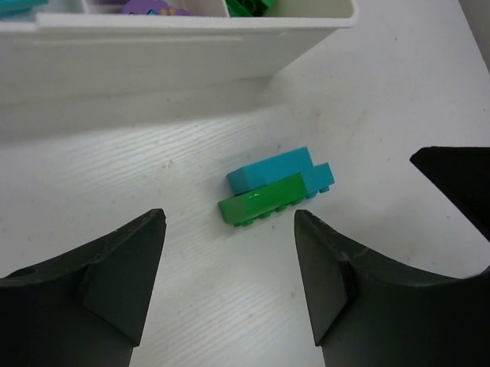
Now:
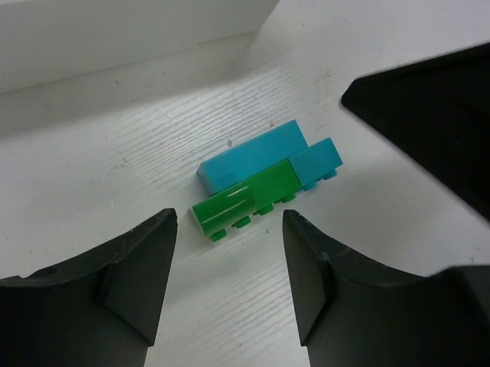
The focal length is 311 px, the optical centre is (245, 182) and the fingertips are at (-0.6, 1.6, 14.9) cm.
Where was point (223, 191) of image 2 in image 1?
[251, 191]
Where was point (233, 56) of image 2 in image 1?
[253, 92]
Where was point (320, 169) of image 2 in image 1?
[320, 184]
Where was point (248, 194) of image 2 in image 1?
[269, 196]
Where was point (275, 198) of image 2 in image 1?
[287, 201]
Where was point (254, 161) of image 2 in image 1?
[276, 172]
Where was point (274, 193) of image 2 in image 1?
[287, 197]
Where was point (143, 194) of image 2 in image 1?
[185, 189]
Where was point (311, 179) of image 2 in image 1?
[313, 190]
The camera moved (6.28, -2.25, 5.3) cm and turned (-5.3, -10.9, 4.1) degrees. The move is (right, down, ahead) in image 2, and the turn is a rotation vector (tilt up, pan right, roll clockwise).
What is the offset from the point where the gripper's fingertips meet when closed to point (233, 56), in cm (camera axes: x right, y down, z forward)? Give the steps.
In image 1: (253, 92)
Lens distortion: small
With the camera's turn undone = (253, 92) rotated by (5.3, 10.9, -4.1) degrees = (306, 55)
Parallax in x = 306 − 233 = 73 px
Pixels from centre = 306 − 245 = 61 px
Depth = (focal length × move right − pixels from centre × move ahead) / parallax = (311 × 6.28 − 61 × 5.3) / 73 = (1953.08 − 323.3) / 73 = 1629.78 / 73 = 22.3 cm
Right of the camera = (x − centre x) × depth / focal length = (233 − 245) × 22.3 / 311 = -0.9 cm
Down from the camera = (y − centre y) × depth / focal length = (56 − 182) × 22.3 / 311 = -9.0 cm
From the fingertips = (right, down, depth) − fingertips = (-0.9, -9.0, 22.3) − (-0.6, 1.6, 14.9) = (-0.3, -10.6, 7.4) cm
Between the fingers? no
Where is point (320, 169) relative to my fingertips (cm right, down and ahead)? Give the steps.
In image 1: (320, 184)
Lens distortion: small
With the camera's turn undone = (320, 184) rotated by (5.3, 10.9, -4.1) degrees = (386, 146)
Parallax in x = 386 − 320 = 66 px
Pixels from centre = 386 − 245 = 141 px
Depth = (focal length × move right − pixels from centre × move ahead) / parallax = (311 × 6.28 − 141 × 5.3) / 66 = (1953.08 − 747.3) / 66 = 1205.78 / 66 = 18.3 cm
Right of the camera = (x − centre x) × depth / focal length = (320 − 245) × 18.3 / 311 = 4.4 cm
Down from the camera = (y − centre y) × depth / focal length = (169 − 182) × 18.3 / 311 = -0.8 cm
From the fingertips = (right, down, depth) − fingertips = (4.4, -0.8, 18.3) − (-0.6, 1.6, 14.9) = (5.0, -2.4, 3.4) cm
Between the fingers? no
